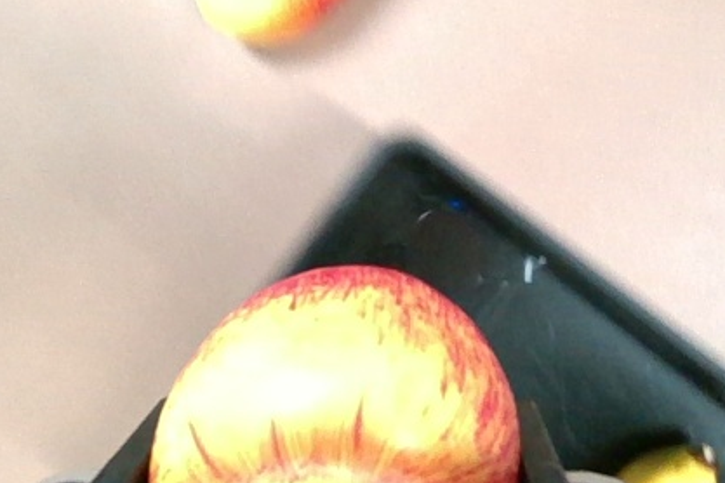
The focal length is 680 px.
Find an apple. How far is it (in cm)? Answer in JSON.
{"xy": [329, 379], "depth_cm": 11.0}
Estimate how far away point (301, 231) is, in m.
0.34
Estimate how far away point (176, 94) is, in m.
0.35
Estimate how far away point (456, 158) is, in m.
0.33
